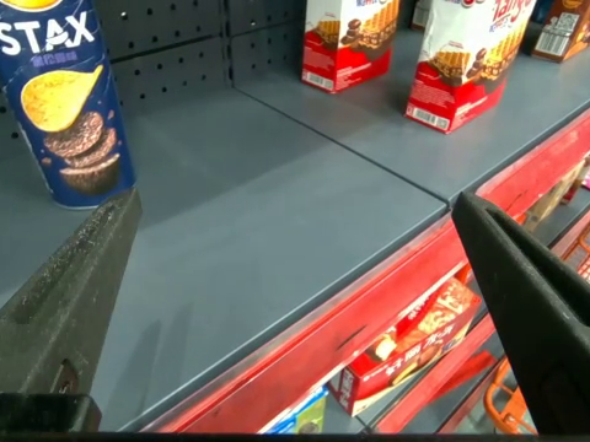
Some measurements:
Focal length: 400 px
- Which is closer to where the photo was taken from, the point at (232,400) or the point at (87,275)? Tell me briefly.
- The point at (87,275) sits closer.
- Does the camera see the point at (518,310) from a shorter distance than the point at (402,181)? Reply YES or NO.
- YES
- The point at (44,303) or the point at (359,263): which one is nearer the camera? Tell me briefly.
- I'd say the point at (44,303).
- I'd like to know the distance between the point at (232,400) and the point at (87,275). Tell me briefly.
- Around 13 centimeters, point to point.
